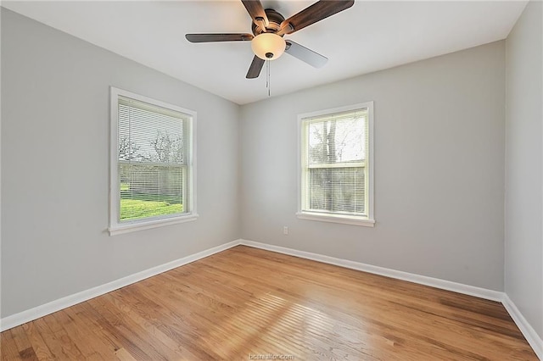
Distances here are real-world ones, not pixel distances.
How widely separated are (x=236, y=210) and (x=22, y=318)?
2.81 m

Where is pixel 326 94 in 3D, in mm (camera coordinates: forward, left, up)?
(3367, -803, 1264)

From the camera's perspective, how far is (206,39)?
1892 mm

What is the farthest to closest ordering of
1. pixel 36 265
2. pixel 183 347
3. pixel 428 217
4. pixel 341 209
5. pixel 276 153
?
1. pixel 276 153
2. pixel 341 209
3. pixel 428 217
4. pixel 36 265
5. pixel 183 347

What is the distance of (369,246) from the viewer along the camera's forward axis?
9.89 ft

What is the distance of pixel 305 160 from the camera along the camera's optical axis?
362 centimetres

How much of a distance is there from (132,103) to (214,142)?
1.30m

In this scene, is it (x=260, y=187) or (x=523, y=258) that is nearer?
(x=523, y=258)

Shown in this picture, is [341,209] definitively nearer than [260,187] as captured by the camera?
Yes

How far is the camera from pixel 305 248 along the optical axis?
3.58 meters

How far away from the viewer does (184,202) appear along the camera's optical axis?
136 inches

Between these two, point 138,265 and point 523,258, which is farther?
point 138,265

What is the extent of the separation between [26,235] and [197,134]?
216 centimetres

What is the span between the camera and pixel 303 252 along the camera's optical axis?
141 inches

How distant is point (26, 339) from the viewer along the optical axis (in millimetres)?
1753

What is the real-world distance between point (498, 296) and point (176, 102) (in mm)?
4339

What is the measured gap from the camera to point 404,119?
9.11 ft

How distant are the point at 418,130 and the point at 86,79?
3.66 metres

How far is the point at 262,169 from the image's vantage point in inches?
159

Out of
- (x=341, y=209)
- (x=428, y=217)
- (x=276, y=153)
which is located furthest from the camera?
(x=276, y=153)

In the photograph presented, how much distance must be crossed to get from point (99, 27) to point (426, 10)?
9.49ft

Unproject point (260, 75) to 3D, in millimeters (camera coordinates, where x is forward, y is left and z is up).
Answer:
(3090, 143, 1412)

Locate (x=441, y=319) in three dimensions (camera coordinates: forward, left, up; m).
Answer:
(1.99, -1.47, -1.20)
